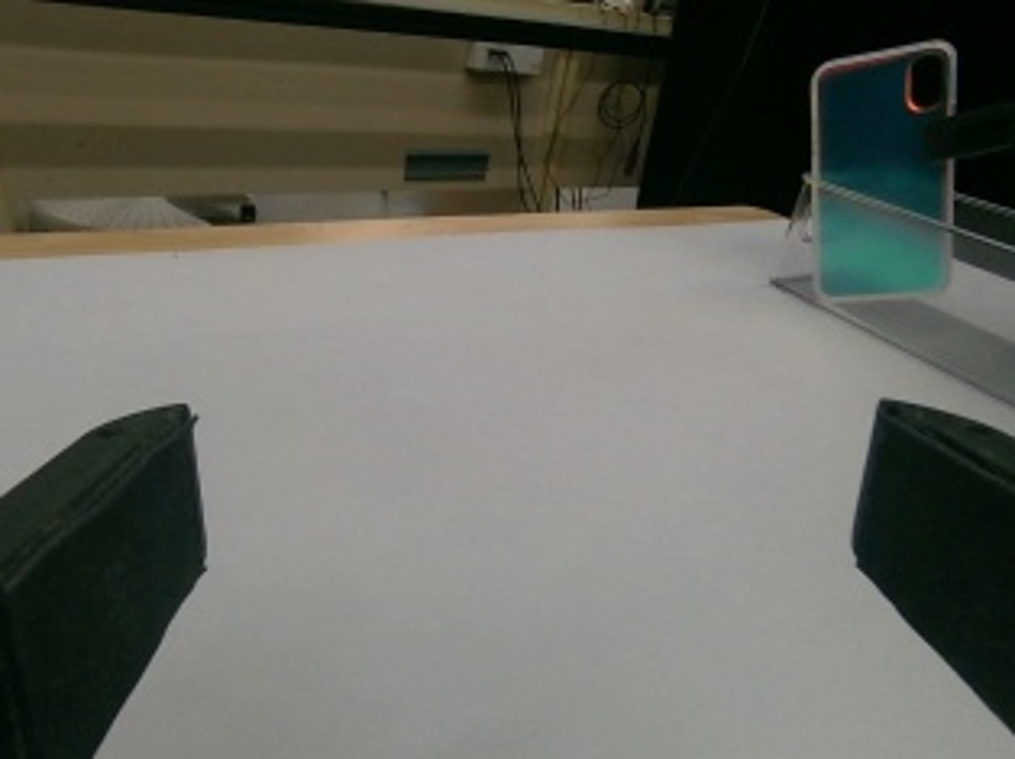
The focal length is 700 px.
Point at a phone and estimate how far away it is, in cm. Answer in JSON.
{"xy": [884, 92], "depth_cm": 41.2}
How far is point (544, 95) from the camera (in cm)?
161.7
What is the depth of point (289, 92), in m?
1.36
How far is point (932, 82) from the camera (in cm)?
40.6
